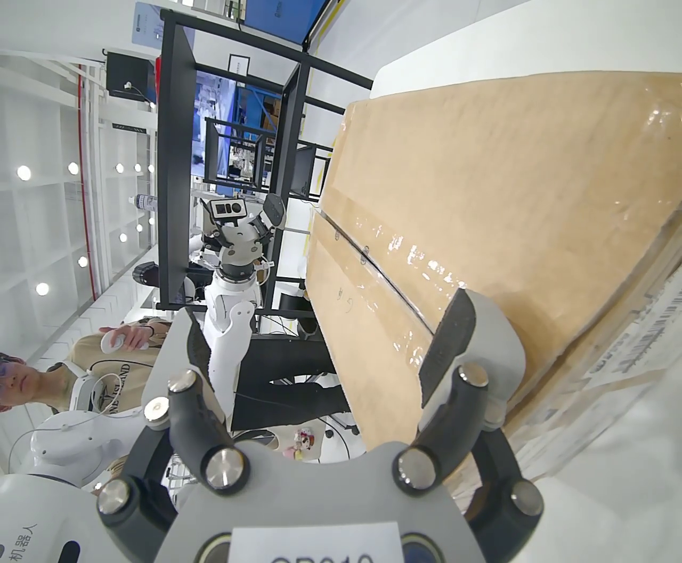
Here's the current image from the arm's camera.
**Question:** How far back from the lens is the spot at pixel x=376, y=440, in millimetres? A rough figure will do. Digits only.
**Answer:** 177

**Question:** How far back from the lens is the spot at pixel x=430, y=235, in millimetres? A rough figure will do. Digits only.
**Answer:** 135

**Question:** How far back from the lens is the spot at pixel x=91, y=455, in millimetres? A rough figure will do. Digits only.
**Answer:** 439

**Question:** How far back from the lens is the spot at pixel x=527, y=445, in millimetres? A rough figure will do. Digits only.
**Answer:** 114

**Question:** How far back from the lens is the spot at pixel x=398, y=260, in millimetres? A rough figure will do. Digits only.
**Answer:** 159

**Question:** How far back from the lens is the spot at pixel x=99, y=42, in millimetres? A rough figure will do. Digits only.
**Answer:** 2203

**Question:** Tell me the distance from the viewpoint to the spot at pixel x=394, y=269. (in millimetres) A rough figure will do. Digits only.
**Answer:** 163

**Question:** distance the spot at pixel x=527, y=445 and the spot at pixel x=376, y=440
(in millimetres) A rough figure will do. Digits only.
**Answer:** 93

